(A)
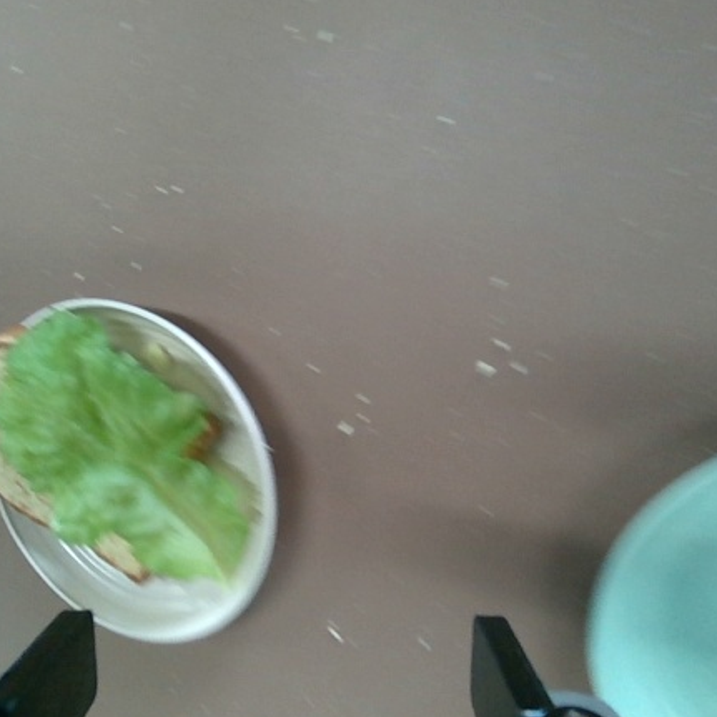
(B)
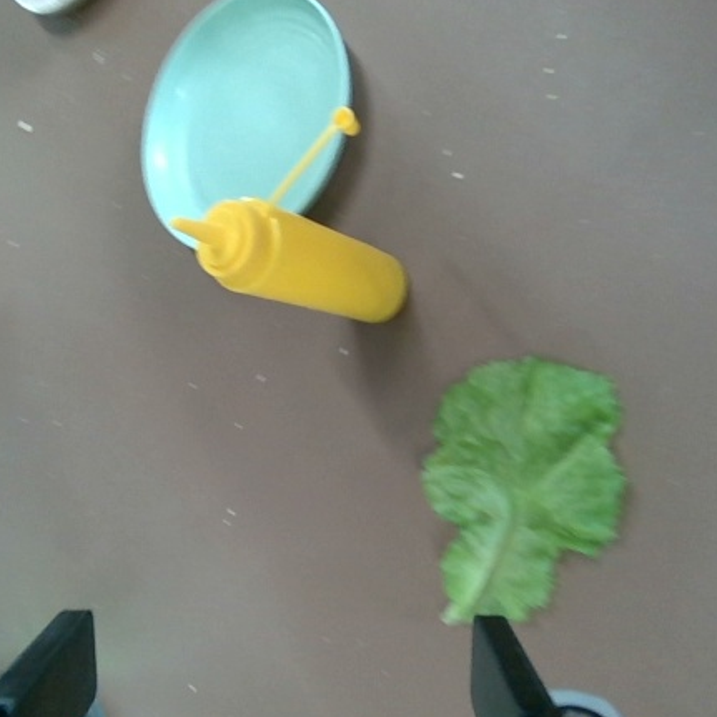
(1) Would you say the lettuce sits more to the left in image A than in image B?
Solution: yes
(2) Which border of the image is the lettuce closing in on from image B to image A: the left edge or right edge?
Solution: left edge
